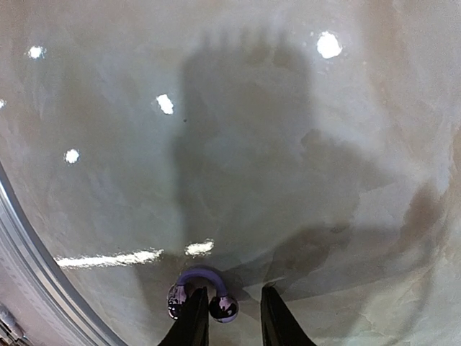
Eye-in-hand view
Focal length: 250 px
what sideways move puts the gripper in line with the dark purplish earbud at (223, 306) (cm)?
0.4 to the left
